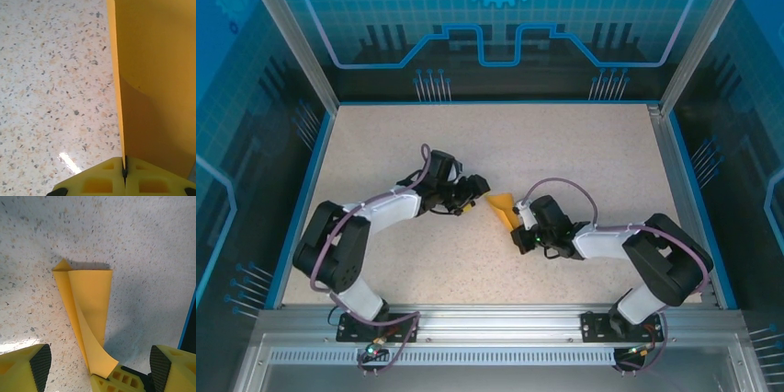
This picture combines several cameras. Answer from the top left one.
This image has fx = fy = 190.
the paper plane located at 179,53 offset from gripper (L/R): 0.032 m to the right
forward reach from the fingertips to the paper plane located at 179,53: 0.042 m
